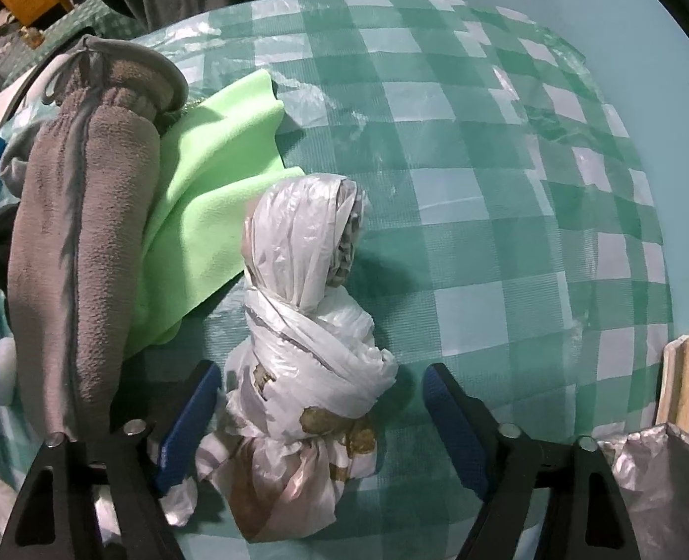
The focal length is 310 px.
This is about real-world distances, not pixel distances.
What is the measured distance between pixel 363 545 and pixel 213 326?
13.6 centimetres

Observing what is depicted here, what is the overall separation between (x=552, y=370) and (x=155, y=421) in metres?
0.171

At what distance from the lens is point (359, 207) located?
8.9 cm

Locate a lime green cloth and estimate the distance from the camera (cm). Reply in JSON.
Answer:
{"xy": [214, 184], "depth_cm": 12.1}

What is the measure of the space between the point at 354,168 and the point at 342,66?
0.074 metres

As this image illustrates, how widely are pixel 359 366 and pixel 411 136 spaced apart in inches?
4.57

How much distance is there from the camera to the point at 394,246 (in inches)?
5.31

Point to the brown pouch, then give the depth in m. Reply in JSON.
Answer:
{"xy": [80, 243], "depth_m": 0.081}

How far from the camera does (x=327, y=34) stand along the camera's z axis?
0.507 ft

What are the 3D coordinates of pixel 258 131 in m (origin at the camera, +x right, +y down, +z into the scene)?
(-0.038, -0.068, 0.125)

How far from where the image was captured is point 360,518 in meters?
0.116

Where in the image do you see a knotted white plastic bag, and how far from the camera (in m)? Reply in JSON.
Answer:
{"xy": [312, 333], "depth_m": 0.091}

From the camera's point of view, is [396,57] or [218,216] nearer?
[218,216]

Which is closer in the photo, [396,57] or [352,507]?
[352,507]

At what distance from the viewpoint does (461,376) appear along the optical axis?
128mm

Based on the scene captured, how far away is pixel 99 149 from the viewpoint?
0.084 m

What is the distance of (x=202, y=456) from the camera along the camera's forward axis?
4.22 inches

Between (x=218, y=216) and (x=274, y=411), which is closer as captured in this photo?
(x=274, y=411)

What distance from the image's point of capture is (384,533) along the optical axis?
0.376ft

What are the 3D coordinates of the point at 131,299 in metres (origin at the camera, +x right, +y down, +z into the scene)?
(-0.080, 0.007, 0.096)
